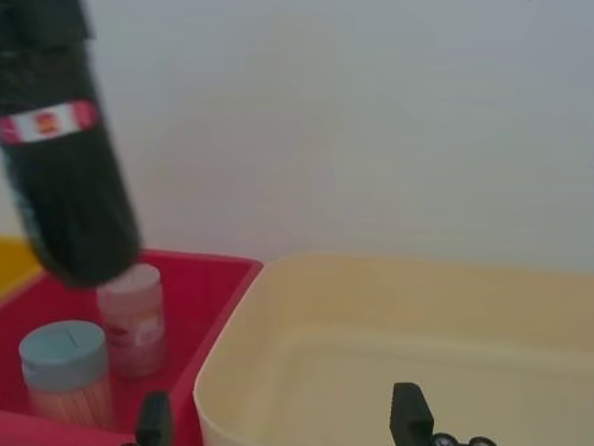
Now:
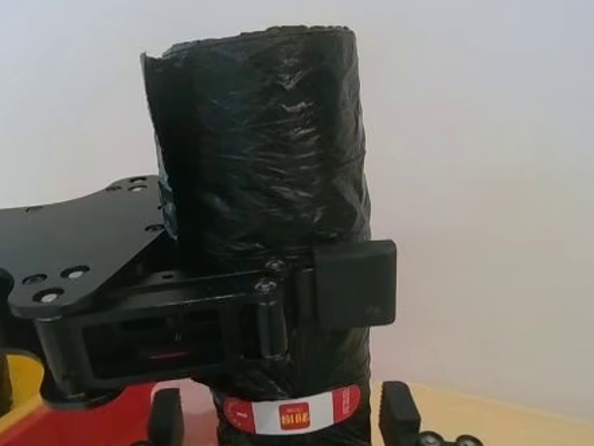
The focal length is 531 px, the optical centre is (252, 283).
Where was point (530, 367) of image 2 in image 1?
[420, 229]
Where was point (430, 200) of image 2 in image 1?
[326, 88]
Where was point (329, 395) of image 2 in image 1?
moved
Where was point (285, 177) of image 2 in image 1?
moved
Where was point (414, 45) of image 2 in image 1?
out of view
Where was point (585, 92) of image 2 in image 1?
out of view
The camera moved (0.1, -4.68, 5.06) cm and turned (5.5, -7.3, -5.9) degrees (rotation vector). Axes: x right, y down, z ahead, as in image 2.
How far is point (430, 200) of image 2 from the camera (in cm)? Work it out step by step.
Same point in image 1: (326, 88)
Lens distortion: small
With the camera's turn undone = (326, 88) rotated by (-5.5, 7.3, 5.9) degrees = (411, 151)
Disparity in y = 151 - 200 = -49 px
Pixels from centre = 151 - 283 = -132 px
Depth = (focal length * move down - pixels from centre * move ahead) / disparity = (531 * (-4.68) - (-132) * 5.06) / (-49) = (-2485.08 - (-667.92)) / (-49) = -1817.16 / (-49) = 37.1 cm
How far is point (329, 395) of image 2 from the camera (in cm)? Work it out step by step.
Same point in image 1: it moved, so can't triangulate
Depth: about 12.4 cm
